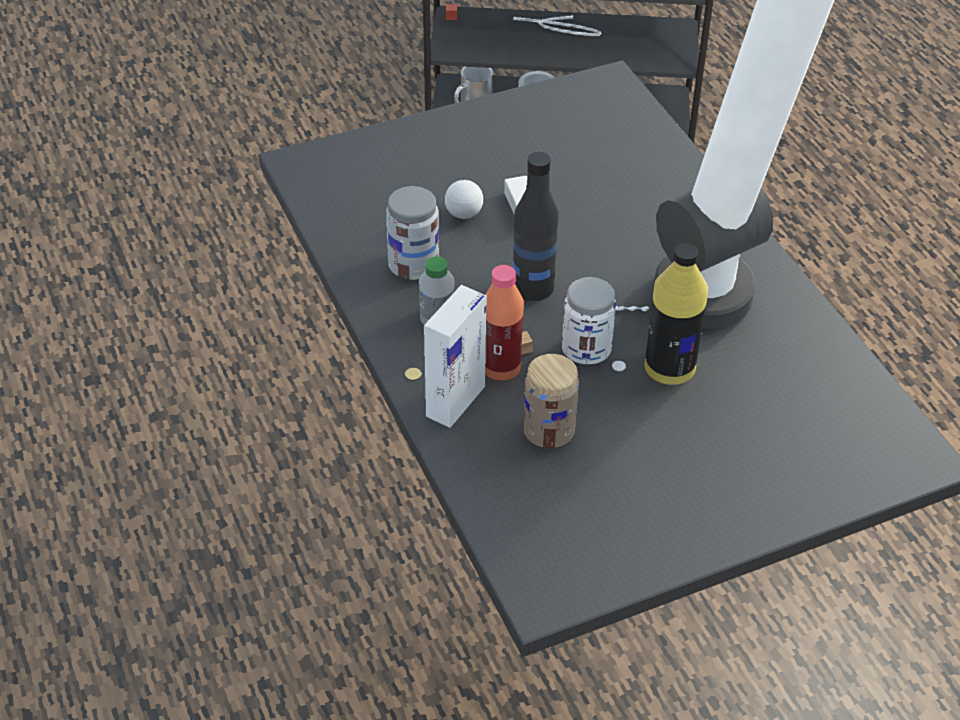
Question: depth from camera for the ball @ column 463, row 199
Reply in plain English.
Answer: It's 2.25 m away.

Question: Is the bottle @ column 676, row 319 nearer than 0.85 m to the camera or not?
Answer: nope

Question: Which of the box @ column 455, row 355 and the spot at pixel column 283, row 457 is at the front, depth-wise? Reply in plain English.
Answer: The box @ column 455, row 355, it seems.

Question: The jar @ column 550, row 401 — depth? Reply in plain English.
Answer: The camera is 1.91 m from the jar @ column 550, row 401.

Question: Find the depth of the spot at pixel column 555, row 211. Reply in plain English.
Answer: Roughly 2.08 m from the viewpoint.

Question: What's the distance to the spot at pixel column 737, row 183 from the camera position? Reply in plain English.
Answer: Around 1.96 m.

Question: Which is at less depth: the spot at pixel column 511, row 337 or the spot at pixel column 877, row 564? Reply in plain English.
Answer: The spot at pixel column 511, row 337, it seems.

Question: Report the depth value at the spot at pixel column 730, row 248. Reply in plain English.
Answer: The depth is 2.05 m.

